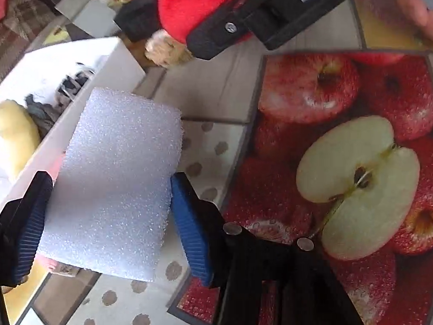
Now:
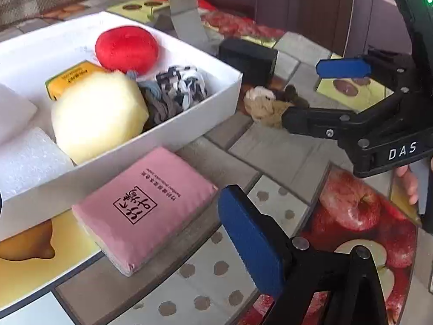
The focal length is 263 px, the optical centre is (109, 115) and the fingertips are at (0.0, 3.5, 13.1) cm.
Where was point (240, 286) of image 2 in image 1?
[176, 257]
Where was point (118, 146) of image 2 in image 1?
[29, 160]
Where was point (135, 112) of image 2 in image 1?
[30, 129]
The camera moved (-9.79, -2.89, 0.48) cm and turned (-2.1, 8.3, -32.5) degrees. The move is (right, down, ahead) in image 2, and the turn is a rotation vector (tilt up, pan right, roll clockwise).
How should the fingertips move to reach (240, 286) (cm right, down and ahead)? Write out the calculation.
In image 1: (176, 257)
Lens distortion: too large to triangulate
Estimated depth ≈ 11.1 cm
Right of the camera ≈ 7.4 cm
Down from the camera ≈ 9.7 cm
Offset = (right, down, depth) - fingertips = (7.4, 9.7, 11.1) - (0.0, 3.5, 13.1) = (7.4, 6.2, -2.0) cm
Would the fingertips close on that exact spot? no
